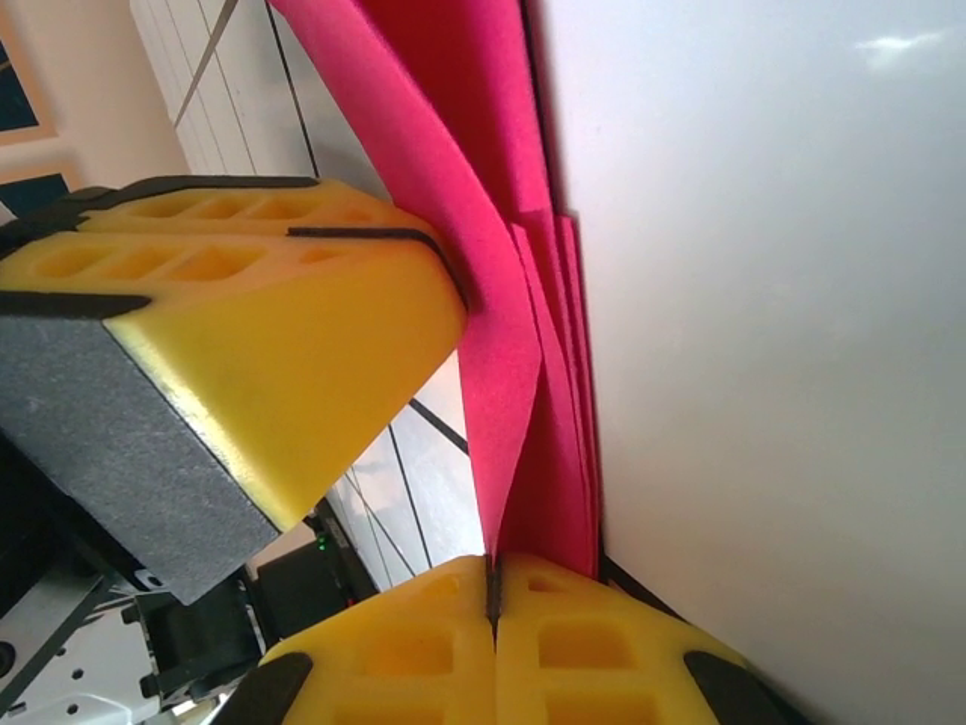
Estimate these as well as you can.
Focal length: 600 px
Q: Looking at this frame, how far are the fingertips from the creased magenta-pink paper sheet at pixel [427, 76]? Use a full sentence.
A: Distance from the claw tips to the creased magenta-pink paper sheet at pixel [427, 76] is estimated at 2.9 inches.
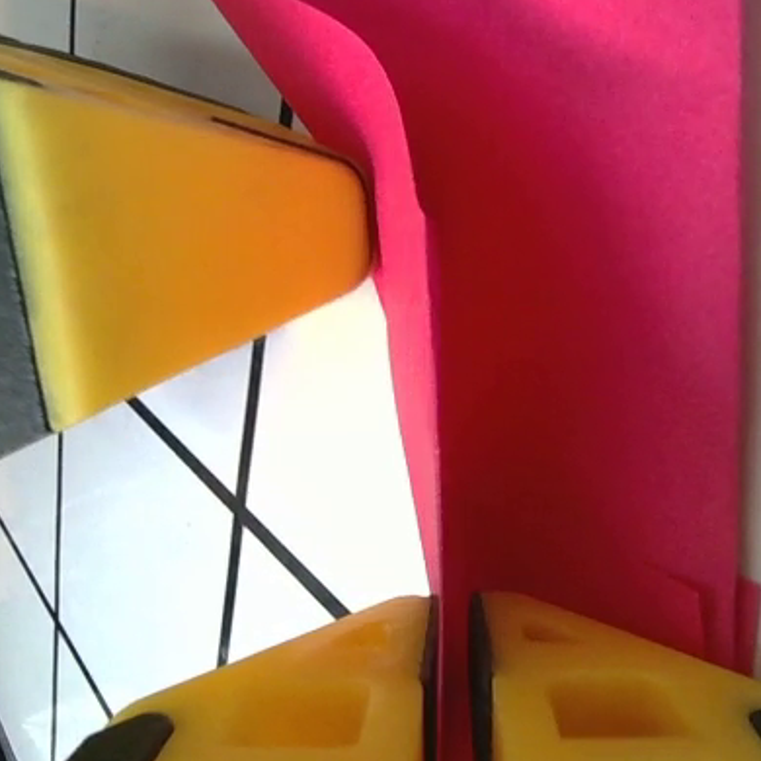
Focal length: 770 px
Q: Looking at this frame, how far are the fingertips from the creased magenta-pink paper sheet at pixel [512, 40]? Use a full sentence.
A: Distance from the claw tips to the creased magenta-pink paper sheet at pixel [512, 40] is estimated at 2.7 inches.
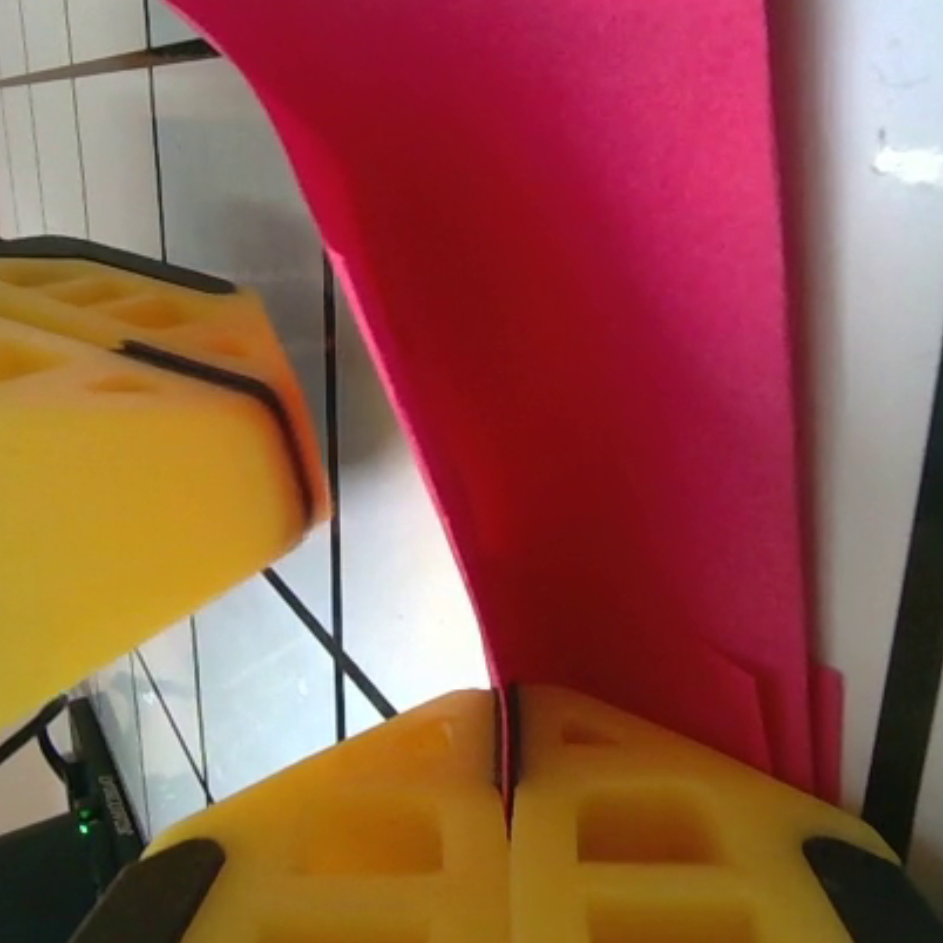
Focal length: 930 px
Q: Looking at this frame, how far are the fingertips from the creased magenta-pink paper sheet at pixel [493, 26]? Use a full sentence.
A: Distance from the claw tips to the creased magenta-pink paper sheet at pixel [493, 26] is estimated at 2.7 inches.
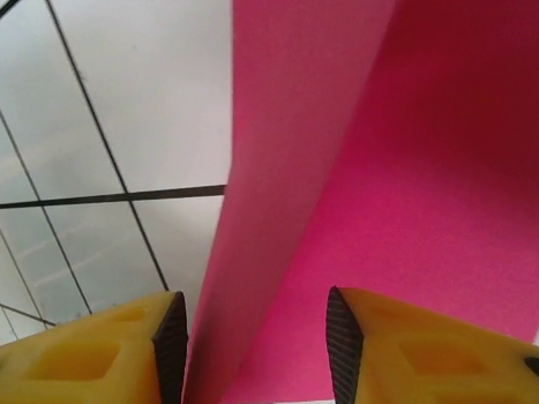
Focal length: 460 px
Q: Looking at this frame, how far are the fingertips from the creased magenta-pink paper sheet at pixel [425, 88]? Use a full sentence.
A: Distance from the claw tips to the creased magenta-pink paper sheet at pixel [425, 88] is estimated at 2.4 inches.
